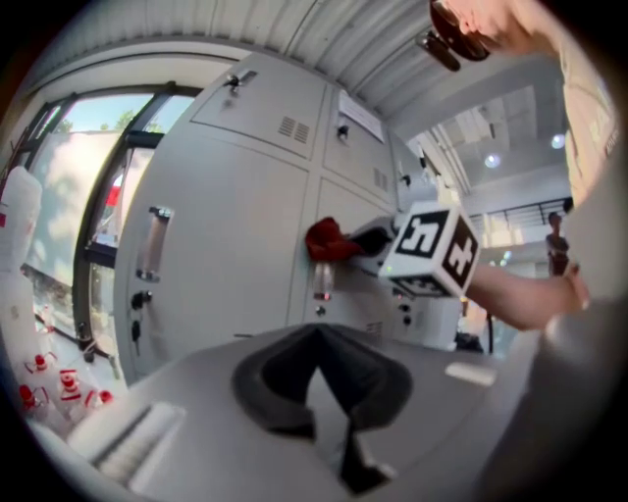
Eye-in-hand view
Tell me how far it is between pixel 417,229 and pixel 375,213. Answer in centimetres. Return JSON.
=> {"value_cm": 27}
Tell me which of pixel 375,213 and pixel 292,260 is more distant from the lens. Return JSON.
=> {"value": "pixel 375,213"}
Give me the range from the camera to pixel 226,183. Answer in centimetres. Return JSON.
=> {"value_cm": 21}
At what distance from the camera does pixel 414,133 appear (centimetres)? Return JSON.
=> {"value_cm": 114}
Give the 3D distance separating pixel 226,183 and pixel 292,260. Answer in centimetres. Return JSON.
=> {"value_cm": 17}
